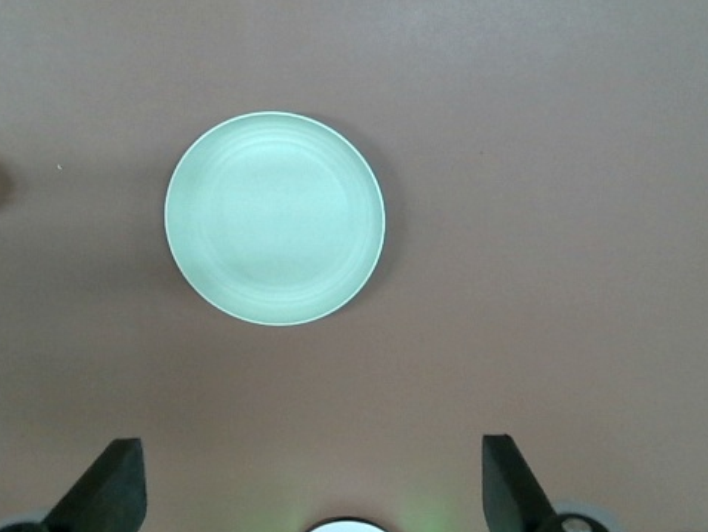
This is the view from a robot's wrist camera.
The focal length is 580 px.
1. From the camera's viewpoint, is the surface at x=418, y=344 closer in than the surface at x=379, y=20? Return a boolean.
false
2. Which object lies further away from the lens, the surface at x=418, y=445 or the surface at x=434, y=108? Use a full sentence.
Between the surface at x=418, y=445 and the surface at x=434, y=108, the greater distance from the camera belongs to the surface at x=418, y=445.
3. does the surface at x=331, y=100 sit further than 1m away from the lens
Return a boolean.
false
4. Now find how far the surface at x=434, y=108 is from the surface at x=418, y=445. Use a full sentence.
In the real scene, the surface at x=418, y=445 and the surface at x=434, y=108 are separated by 0.390m, point to point.
5. Check: the surface at x=45, y=119 nearer than 0.2m to camera? Return a boolean.
false
6. Need depth of the surface at x=630, y=104 from the camera. Use a full sentence.
The distance between the lens and the surface at x=630, y=104 is 0.559m.
